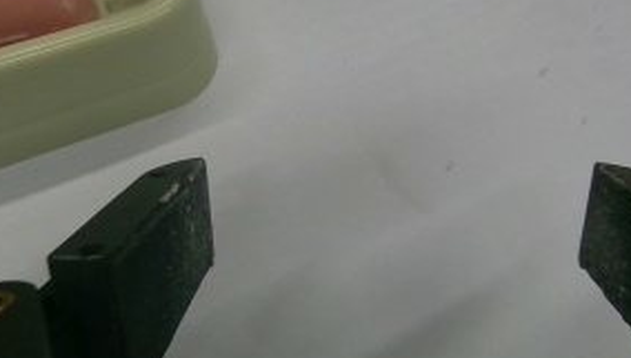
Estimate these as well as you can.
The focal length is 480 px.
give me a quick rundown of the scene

A gripper with two dark, scuffed jaws is open over a white surface with a few faint creases and specks. A pale green-beige plastic container with rounded corners is partly in view, with something reddish-pink inside it.

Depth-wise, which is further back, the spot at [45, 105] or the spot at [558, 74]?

The spot at [558, 74].

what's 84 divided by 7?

12

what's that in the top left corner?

Pale green-beige plastic container, partly visible

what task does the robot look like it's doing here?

Unclear, nothing is being gripped

